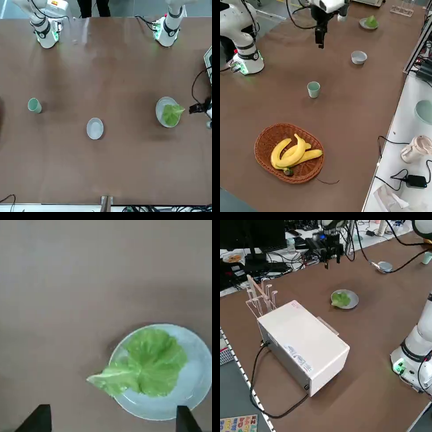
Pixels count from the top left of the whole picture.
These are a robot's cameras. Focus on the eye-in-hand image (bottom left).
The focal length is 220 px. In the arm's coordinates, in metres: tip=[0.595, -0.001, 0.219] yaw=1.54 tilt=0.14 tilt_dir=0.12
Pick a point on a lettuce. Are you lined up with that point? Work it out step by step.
Lettuce: pixel (149, 363)
Spot straight below the gripper: (120, 336)
Offset right in the picture ≈ 0.048 m
Offset up in the picture ≈ -0.045 m
Picture right, in the arm's axes = (cos(yaw), sin(yaw)) = (cos(1.54), sin(1.54)) = (0.031, 1.000)
Picture up, in the arm's axes = (-sin(yaw), cos(yaw)) = (-1.000, 0.031)
Move = offset right · picture right + offset up · picture up = 0.048 · (0.031, 1.000) + (-0.045) · (-1.000, 0.031) = (0.046, 0.047) m
Target = tip + move = (0.595, -0.001) + (0.046, 0.047) = (0.641, 0.046) m
Length of the move = √(0.046² + 0.047²) = 0.066 m
Lined up (within 0.02 m)? 0.066 ≥ 0.02, so no
